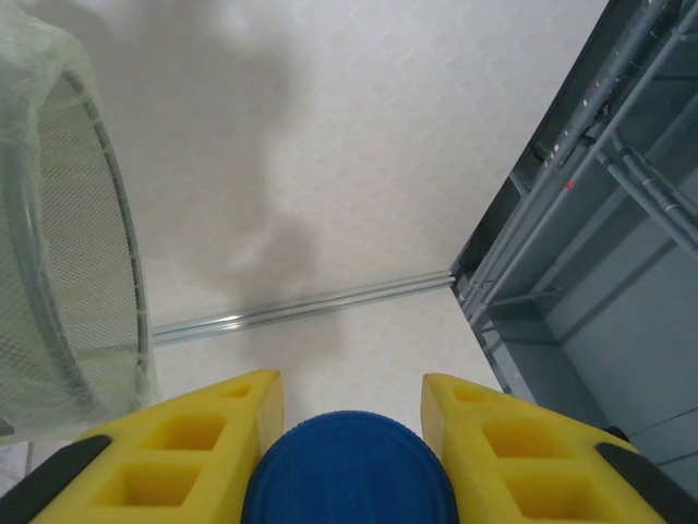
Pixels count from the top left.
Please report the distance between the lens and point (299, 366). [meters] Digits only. 0.949
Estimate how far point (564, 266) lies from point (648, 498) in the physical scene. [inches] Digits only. 144.4
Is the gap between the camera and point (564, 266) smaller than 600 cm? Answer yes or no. yes
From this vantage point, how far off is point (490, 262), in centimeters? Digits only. 303.0
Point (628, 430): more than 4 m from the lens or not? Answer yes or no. no
